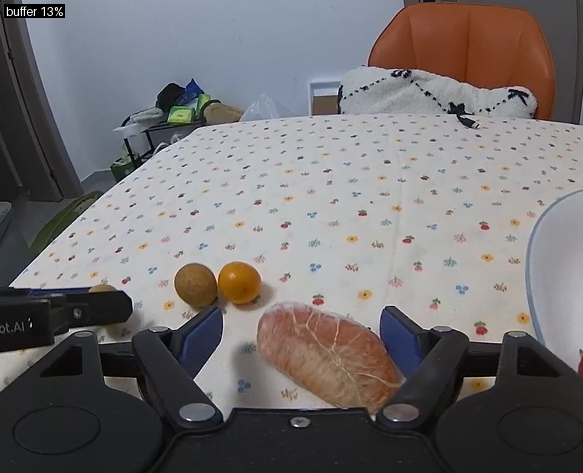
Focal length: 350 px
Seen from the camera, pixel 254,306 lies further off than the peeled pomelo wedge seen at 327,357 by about 57 millimetres.
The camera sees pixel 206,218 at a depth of 284 millimetres.
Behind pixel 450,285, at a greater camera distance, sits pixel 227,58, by 1455 millimetres.
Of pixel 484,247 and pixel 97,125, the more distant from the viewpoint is pixel 97,125.
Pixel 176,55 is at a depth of 1692 millimetres.
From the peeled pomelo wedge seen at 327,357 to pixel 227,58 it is 1823 millimetres.
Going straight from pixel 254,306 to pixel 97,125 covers 2547 millimetres.
